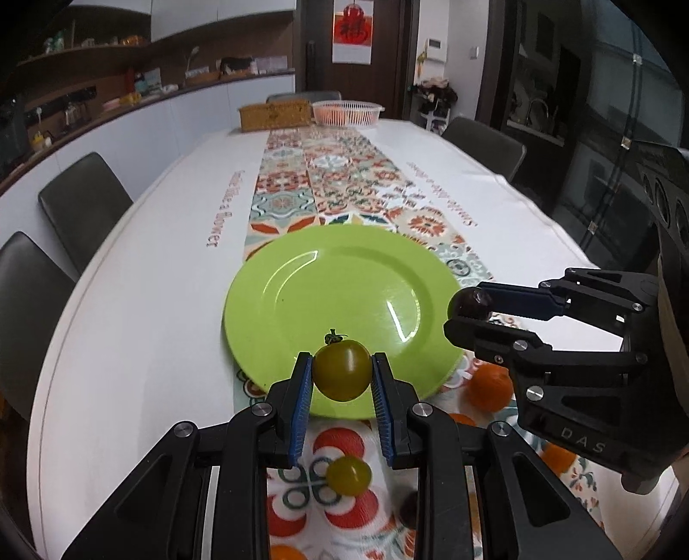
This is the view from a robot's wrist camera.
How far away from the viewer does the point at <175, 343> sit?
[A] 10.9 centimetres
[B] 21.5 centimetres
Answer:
B
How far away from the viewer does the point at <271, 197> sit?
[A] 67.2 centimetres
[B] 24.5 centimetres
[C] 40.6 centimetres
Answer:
C
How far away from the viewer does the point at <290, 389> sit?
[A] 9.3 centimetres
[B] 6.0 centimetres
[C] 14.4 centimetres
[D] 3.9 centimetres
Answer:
A
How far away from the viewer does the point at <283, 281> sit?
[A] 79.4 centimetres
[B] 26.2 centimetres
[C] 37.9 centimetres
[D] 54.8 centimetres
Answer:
B
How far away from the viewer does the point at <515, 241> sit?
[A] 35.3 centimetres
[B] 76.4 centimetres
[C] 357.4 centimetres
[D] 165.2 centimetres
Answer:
A
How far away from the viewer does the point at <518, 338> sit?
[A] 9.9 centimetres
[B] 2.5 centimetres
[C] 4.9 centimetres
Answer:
A
